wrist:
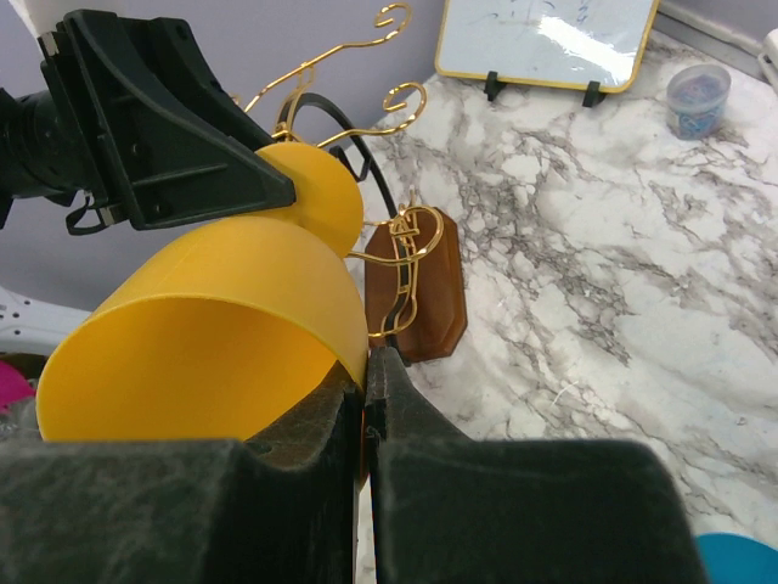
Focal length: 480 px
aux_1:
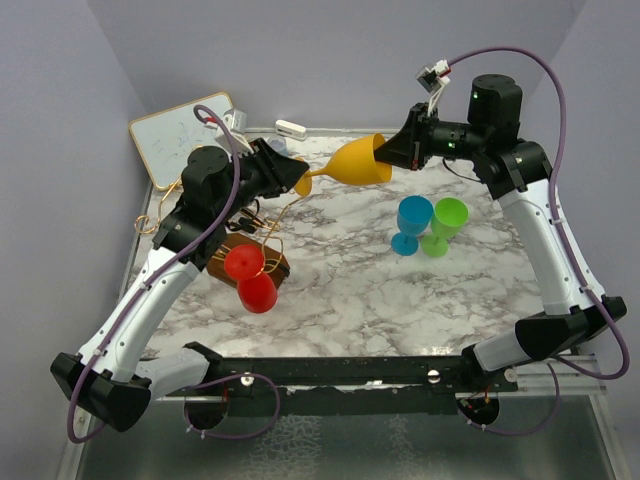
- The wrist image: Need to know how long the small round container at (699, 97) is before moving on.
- Estimated 80 millimetres.
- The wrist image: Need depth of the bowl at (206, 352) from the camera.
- Depth: 162 millimetres.
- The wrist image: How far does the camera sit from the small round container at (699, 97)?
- It's 512 millimetres away.
